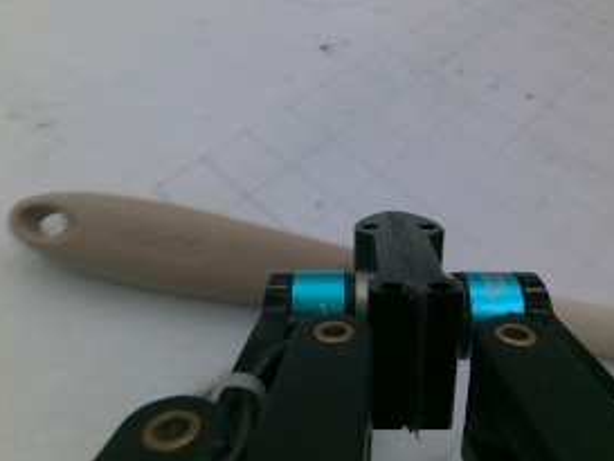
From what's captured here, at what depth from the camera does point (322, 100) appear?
19.2 centimetres

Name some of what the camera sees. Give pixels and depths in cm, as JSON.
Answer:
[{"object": "handle", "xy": [174, 250], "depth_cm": 12.6}]

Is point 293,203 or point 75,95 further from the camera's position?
point 75,95

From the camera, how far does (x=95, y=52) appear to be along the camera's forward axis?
0.21 meters

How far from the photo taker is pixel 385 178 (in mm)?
167

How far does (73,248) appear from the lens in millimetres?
138

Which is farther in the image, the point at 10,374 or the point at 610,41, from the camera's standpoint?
the point at 610,41

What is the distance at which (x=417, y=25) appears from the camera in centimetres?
22.4

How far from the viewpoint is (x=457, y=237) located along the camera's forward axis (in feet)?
0.50

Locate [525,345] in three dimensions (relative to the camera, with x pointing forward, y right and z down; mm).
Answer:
(61, 28, 15)

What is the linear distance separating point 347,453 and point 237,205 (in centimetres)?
12.2

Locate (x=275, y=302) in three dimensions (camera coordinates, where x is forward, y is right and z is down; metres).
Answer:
(0.079, -0.005, 0.012)

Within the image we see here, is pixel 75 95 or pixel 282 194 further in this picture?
pixel 75 95

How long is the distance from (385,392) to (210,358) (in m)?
0.07

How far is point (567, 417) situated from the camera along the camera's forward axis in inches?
1.91

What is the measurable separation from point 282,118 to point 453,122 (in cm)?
6.6

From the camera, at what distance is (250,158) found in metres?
0.17

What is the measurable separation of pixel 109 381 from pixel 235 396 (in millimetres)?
80
